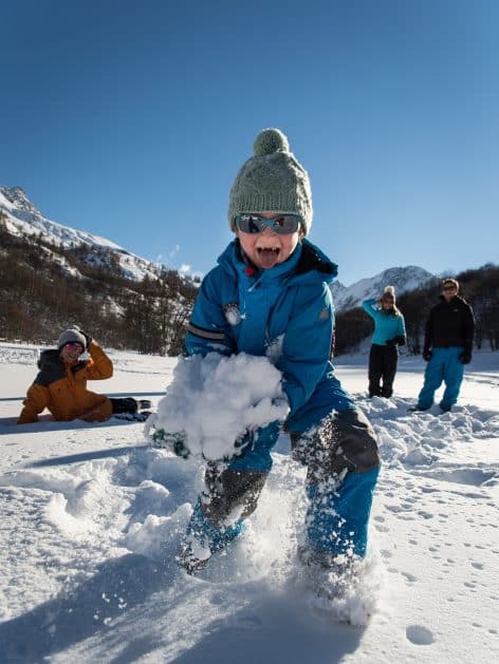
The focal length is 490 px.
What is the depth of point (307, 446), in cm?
120.4
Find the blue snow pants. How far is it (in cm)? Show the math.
Position in the image: (327, 484)
Edges: (193, 513), (377, 465)
Apparent span = √((377 - 193)² + (513 - 465)²) = 190 px
Physical span ≈ 43.8 cm
Depth = focal length · physical span / apparent span = 490 · 43.8 / 190 = 113.0 cm
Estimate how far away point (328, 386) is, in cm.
126.4
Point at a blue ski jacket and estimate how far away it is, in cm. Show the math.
Position in the image: (275, 325)
Edges: (222, 253), (340, 410)
Apparent span = √((340 - 222)² + (410 - 253)²) = 196 px
Physical span ≈ 49.2 cm
Depth = focal length · physical span / apparent span = 490 · 49.2 / 196 = 123.0 cm
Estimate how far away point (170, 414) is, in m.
1.078
